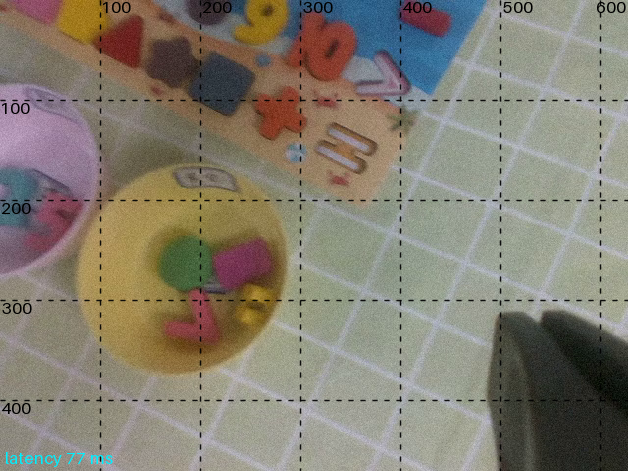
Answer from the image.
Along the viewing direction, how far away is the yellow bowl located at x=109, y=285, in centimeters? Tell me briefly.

Maybe 36.0 cm.

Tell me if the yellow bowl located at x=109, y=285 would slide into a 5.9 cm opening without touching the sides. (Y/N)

N

